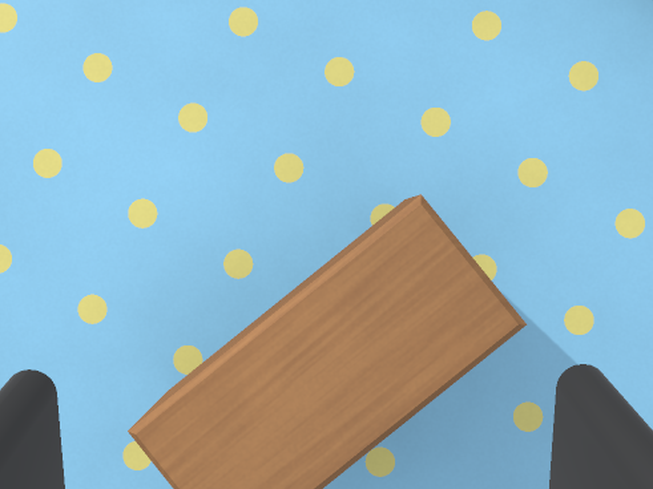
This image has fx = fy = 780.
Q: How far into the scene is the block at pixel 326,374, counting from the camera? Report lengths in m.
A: 0.14
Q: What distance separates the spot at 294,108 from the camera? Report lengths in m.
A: 0.18
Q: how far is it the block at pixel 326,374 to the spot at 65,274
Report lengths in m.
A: 0.07
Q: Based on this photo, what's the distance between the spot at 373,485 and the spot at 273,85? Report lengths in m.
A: 0.09
